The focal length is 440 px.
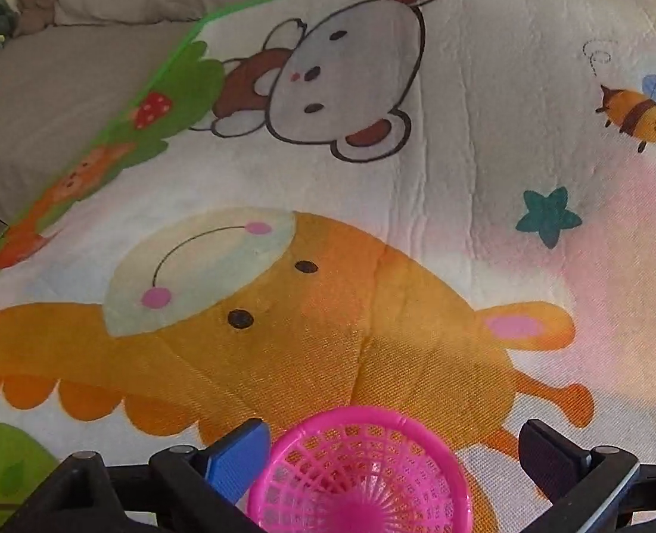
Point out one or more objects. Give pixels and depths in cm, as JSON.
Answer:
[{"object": "pink toy strainer", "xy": [362, 482], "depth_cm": 15.2}]

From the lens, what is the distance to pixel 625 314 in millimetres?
240

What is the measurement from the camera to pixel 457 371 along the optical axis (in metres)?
0.221

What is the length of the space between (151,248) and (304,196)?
5.14 inches

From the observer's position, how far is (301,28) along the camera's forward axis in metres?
0.452

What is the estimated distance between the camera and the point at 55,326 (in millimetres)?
222

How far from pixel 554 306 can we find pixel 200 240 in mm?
237

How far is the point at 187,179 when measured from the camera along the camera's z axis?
371 mm

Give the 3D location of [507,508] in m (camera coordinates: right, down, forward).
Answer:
(0.078, 0.107, 0.164)

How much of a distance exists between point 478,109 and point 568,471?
0.293 m

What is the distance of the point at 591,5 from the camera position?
296 mm

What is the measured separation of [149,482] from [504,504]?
0.515ft

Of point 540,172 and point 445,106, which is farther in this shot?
point 445,106

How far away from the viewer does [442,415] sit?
0.199m

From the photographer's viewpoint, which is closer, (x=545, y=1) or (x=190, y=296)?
(x=190, y=296)

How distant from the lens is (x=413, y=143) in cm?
34.9

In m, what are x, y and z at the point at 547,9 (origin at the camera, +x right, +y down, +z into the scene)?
(0.177, -0.230, 0.302)

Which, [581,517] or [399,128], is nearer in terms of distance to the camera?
[581,517]
